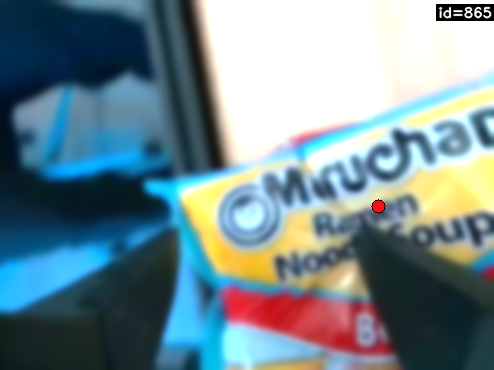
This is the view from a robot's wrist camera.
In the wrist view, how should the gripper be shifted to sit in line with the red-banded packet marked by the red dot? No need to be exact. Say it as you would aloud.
Right by three centimetres; up by two centimetres.
